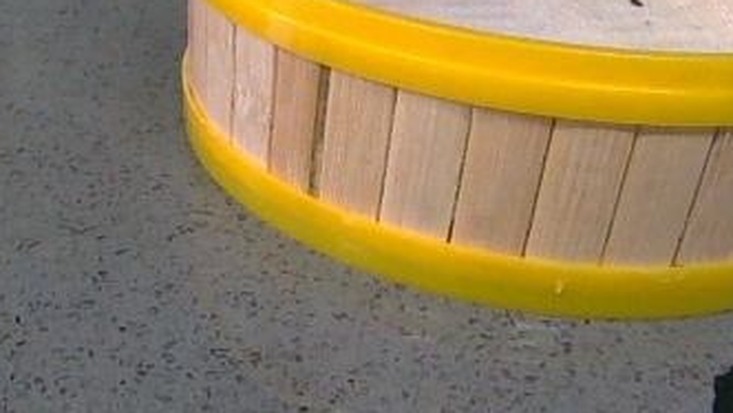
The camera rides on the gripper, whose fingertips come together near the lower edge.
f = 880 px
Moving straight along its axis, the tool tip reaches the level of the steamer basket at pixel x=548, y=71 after 9.9cm.
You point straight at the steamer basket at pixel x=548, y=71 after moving 5.2cm to the right and 0.3cm up.
